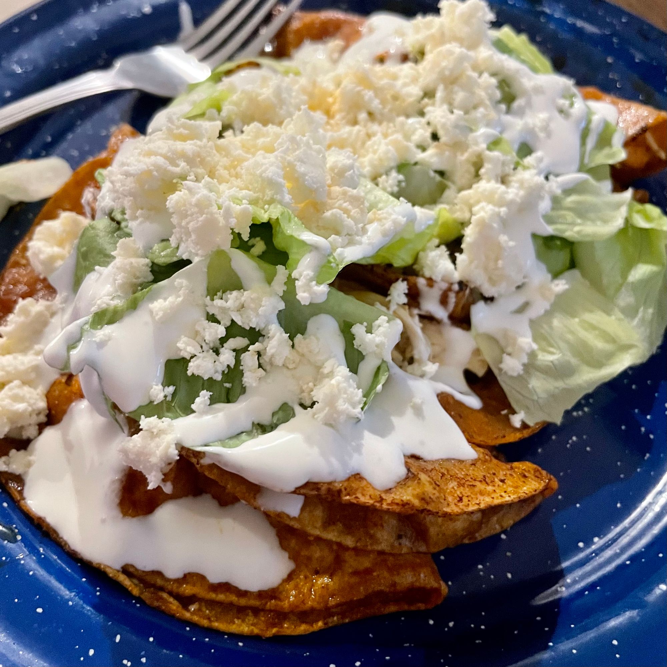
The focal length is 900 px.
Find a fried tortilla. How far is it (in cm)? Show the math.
Location: (359, 505)
Edges: (50, 421), (551, 493)
Size in the image = sqrt((551 - 50)**2 + (493 - 421)**2) = 506 px
Real size ~ 12.5 cm
Depth = focal length * real size / size in the image = 900 * 12.5 / 506 = 22.2 cm
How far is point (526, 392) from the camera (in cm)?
24.8
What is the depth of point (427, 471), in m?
0.219
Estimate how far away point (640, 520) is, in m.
0.246
